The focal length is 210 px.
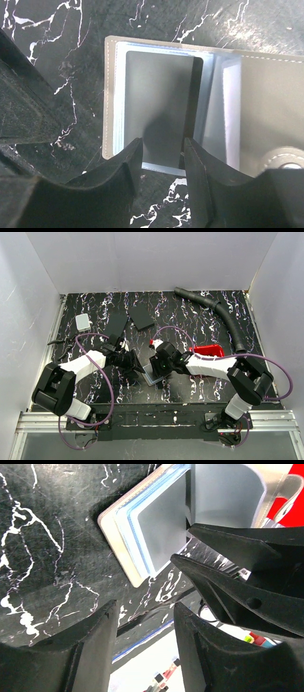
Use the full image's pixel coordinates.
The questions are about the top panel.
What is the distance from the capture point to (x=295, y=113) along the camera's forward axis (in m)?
0.13

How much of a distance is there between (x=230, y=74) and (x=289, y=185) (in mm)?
111

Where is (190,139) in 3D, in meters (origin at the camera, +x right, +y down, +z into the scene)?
(0.026, 0.017, 0.136)

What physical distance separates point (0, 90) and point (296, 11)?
164mm

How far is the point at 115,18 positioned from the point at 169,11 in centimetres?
4.3

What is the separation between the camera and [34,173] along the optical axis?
0.764ft

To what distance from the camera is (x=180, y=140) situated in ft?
0.51

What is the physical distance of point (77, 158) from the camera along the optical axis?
8.13 inches

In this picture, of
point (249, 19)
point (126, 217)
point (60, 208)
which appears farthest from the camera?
point (249, 19)

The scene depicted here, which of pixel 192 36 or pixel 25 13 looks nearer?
pixel 192 36

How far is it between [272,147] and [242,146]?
20 millimetres

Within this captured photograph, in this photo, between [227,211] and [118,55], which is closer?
[227,211]

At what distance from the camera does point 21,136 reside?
0.344ft

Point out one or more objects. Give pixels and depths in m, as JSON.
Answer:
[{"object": "flat grey credit card", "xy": [156, 100], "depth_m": 0.152}, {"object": "taupe card holder", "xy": [287, 100], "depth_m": 0.127}]

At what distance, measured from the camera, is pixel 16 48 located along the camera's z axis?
0.13 meters

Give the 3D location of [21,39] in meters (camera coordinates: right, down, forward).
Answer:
(-0.117, -0.067, 0.191)

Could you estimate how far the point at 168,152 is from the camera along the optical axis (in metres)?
0.16

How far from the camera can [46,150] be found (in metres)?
0.22
